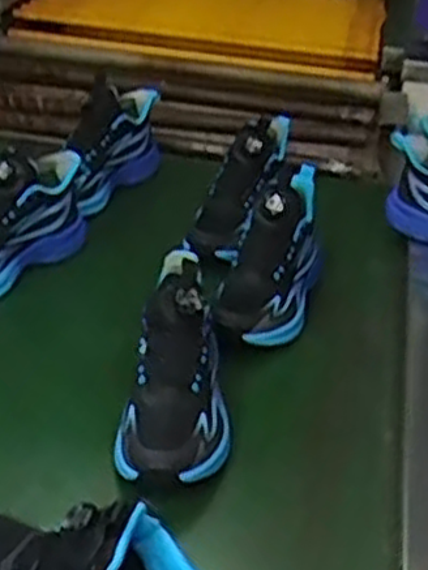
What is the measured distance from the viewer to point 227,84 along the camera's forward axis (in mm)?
1414

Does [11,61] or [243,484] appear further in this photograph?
[11,61]

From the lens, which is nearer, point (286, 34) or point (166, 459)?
point (166, 459)

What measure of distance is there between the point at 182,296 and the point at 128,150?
0.485m

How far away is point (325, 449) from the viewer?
2.608 ft

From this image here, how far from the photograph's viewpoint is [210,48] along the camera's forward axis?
4.722 ft

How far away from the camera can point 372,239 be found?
40.65 inches

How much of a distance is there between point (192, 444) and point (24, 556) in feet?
0.577

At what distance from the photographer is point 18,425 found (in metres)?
0.833

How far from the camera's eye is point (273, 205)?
3.017 feet

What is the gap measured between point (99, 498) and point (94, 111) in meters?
0.543

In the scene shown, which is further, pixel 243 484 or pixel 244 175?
pixel 244 175

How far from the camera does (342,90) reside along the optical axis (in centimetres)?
135.5

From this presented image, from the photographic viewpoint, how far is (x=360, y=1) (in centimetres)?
157.4

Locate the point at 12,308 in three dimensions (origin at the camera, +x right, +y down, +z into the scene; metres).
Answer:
(-0.215, 0.025, 0.967)

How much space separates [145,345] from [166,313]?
33 mm

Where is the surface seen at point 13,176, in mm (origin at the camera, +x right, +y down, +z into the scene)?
(-209, -113, 949)

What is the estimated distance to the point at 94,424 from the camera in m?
0.807

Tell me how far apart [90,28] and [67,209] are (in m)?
0.596

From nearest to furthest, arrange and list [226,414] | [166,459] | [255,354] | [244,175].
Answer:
[166,459] → [226,414] → [255,354] → [244,175]

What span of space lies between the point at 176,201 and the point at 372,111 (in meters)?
0.324

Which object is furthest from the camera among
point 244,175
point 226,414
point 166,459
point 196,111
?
point 196,111

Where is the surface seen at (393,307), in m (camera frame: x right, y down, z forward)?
(0.190, 0.024, 0.940)
